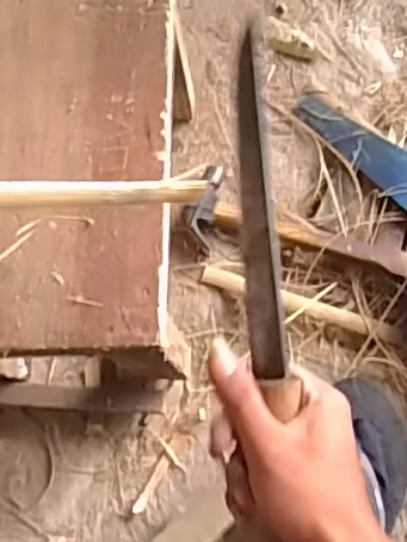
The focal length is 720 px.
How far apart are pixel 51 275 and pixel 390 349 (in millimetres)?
383

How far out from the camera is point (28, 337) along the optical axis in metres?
0.565

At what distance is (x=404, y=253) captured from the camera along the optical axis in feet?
2.552

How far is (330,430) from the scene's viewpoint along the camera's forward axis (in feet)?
1.373

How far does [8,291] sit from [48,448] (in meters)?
0.237

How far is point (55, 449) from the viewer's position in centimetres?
75.0

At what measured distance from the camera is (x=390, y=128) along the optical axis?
0.822m

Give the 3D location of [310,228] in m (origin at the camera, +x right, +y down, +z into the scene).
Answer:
(0.118, -0.048, 0.782)

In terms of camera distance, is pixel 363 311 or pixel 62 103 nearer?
pixel 62 103

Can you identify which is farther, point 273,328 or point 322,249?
point 322,249

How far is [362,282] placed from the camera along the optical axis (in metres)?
0.785

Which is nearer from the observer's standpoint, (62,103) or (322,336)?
(62,103)

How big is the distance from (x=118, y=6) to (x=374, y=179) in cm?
34.4

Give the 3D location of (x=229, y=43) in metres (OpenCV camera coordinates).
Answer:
(0.032, -0.282, 0.861)

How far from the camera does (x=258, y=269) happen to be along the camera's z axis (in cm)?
45.7

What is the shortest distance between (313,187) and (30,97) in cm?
34.4

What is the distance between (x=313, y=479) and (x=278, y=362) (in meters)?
0.069

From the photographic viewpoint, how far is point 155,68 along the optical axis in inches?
24.01

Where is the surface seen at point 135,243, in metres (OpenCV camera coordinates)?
(-0.053, -0.023, 0.574)

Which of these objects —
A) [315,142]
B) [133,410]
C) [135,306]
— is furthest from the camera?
[315,142]

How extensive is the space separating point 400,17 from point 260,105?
499mm

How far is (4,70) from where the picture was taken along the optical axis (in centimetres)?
61.6

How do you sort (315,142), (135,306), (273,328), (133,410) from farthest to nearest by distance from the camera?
(315,142) → (133,410) → (135,306) → (273,328)
